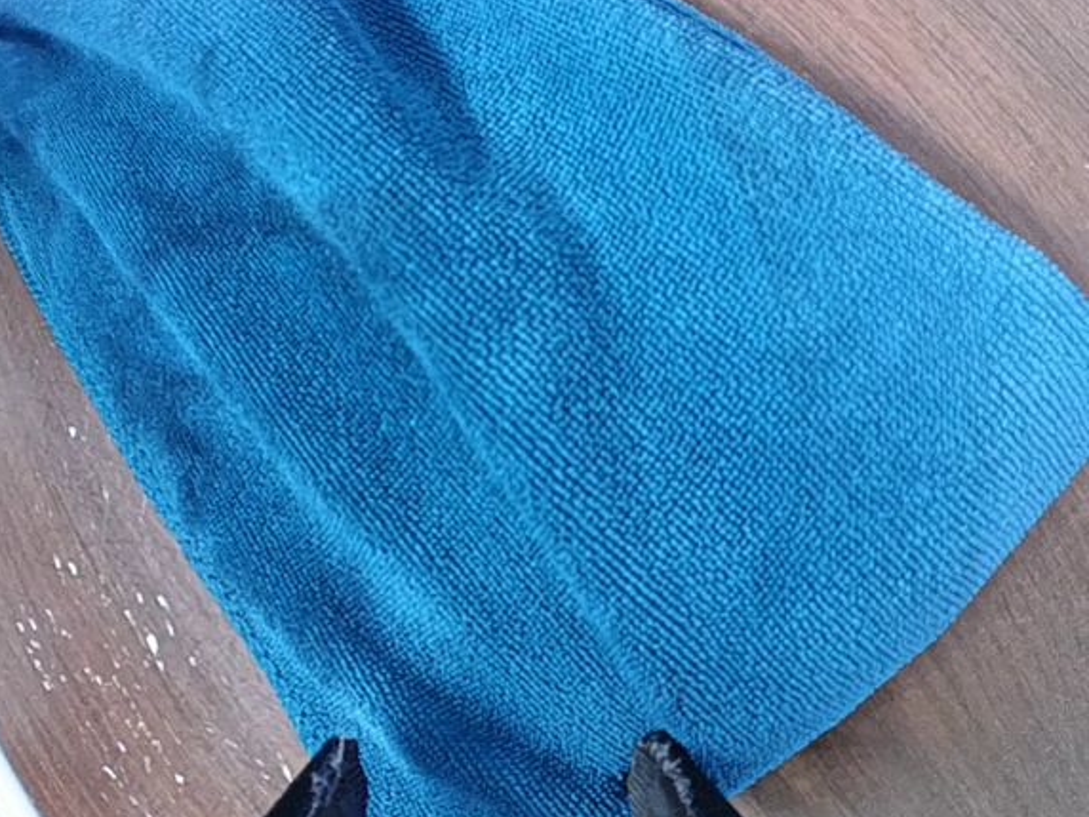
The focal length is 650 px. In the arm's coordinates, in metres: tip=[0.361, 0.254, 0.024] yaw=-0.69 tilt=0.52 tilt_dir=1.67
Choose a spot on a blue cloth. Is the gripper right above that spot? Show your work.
Blue cloth: pixel (499, 349)
Where the gripper would land: (525, 733)
Offset right in the image ≈ -0.002 m
Offset up in the image ≈ 0.065 m
Image right, in the arm's axes = (cos(yaw), sin(yaw)) = (cos(-0.69), sin(-0.69)) = (0.771, -0.637)
Image up, in the arm's axes = (-sin(yaw), cos(yaw)) = (0.637, 0.771)
Move = offset right × image right + offset up × image up = -0.002 × (0.771, -0.637) + 0.065 × (0.637, 0.771) = (0.040, 0.051) m
New position = tip + move = (0.361, 0.254) + (0.040, 0.051) = (0.401, 0.305) m
Length of the move = √(0.040² + 0.051²) = 0.065 m
Lined up (within 0.02 m)? 0.065 ≥ 0.02, so no
